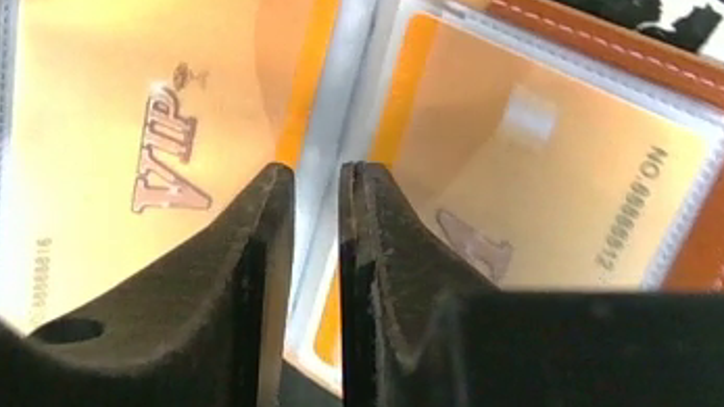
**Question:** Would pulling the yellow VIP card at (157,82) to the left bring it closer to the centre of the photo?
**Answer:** no

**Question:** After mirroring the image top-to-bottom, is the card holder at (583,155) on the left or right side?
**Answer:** right

